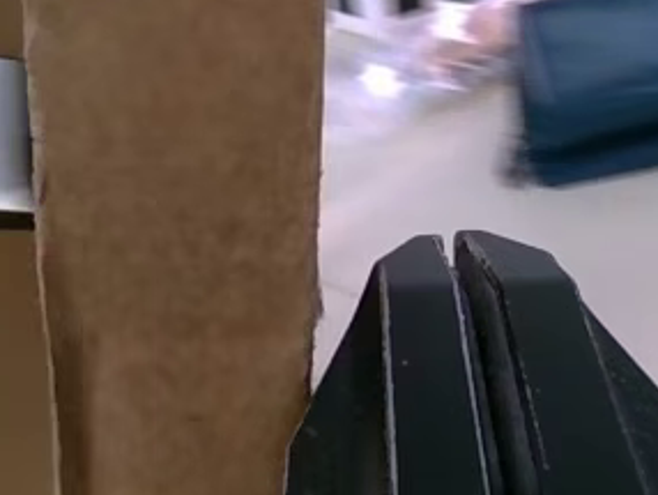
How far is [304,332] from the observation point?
0.085 meters

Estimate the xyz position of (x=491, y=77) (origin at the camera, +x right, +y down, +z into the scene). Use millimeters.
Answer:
(112, -117, 615)

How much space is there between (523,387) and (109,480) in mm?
42

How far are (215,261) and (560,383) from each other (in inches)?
1.31

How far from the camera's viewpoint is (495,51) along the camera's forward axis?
621mm

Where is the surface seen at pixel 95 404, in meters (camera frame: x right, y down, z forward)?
(-0.022, 0.015, 0.086)

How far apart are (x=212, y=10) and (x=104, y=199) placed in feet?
0.064

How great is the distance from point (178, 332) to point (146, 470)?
1.3 centimetres

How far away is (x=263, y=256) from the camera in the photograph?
0.084 meters

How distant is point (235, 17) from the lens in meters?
0.081

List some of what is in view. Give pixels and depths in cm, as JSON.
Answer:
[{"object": "broad panel", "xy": [173, 146], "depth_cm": 8.2}]

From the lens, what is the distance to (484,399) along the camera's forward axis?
2.66 inches

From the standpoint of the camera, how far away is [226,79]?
82mm

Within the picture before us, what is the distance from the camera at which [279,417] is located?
84 millimetres

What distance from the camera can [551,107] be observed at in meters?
0.473
